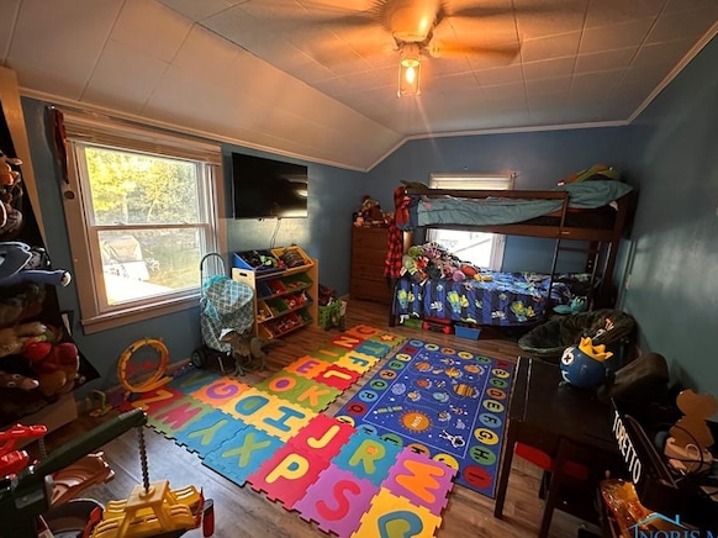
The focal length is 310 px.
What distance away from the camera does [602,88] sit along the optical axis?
2477mm

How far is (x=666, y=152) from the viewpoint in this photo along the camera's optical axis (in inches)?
79.6

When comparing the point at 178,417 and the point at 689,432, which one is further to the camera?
the point at 178,417

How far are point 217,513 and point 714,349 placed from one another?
2.25 metres

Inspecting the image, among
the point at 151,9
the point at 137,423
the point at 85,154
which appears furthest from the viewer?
the point at 85,154

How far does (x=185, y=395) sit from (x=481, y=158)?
4.17 m

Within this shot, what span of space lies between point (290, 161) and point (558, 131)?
10.4 ft

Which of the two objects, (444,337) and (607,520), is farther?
(444,337)

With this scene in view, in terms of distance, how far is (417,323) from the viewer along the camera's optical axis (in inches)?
151

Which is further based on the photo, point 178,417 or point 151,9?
point 178,417

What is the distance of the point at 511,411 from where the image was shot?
133 centimetres

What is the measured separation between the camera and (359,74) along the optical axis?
8.05 ft

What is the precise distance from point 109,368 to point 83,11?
85.3 inches

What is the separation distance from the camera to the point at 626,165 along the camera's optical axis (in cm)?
308

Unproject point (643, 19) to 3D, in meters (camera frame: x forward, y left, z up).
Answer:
(1.57, -1.46, 1.28)

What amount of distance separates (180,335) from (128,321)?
45 centimetres

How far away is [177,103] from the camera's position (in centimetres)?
234

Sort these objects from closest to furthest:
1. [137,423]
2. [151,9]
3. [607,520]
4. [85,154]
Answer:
1. [137,423]
2. [607,520]
3. [151,9]
4. [85,154]

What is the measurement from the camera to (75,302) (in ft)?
6.96

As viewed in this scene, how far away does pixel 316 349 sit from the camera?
3.18 metres

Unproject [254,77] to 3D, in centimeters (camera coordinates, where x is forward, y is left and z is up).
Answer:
(247, 80, 148)

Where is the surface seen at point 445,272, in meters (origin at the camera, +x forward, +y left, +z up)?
(3.64, -1.04, -0.04)

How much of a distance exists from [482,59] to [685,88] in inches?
48.2
